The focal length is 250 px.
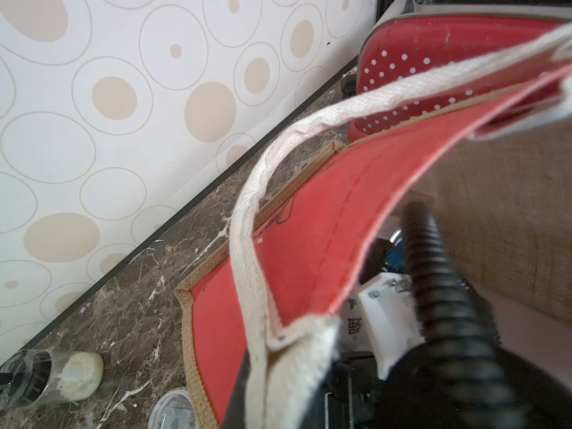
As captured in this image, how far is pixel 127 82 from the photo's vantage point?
0.34 m

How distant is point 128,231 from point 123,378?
9.62 inches

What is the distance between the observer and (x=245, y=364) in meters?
0.07

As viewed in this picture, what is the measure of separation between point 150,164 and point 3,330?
40.5 cm

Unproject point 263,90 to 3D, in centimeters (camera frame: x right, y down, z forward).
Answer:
(-4.8, -23.3, 49.5)

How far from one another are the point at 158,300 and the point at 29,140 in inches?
11.21

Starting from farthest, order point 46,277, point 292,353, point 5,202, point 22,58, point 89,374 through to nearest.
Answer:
1. point 46,277
2. point 89,374
3. point 5,202
4. point 22,58
5. point 292,353

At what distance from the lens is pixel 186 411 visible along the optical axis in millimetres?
274

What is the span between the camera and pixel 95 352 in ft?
1.29

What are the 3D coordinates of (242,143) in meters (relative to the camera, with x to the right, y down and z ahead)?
(-0.097, -0.145, 0.535)

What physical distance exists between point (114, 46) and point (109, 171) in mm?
177

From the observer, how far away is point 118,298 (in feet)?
1.42

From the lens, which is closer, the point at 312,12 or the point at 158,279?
the point at 158,279

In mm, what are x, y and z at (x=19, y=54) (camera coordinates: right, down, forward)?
(-305, -172, 257)

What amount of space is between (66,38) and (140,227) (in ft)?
1.02

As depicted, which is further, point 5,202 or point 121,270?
point 121,270

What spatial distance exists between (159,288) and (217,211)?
0.17 m

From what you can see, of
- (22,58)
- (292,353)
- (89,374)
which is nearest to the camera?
(292,353)

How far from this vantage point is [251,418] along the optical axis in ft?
0.19

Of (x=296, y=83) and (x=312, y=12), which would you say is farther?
(x=296, y=83)

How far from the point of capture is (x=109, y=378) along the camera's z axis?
37.0 centimetres

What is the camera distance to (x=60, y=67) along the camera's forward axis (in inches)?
11.25

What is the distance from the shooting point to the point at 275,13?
1.387 feet
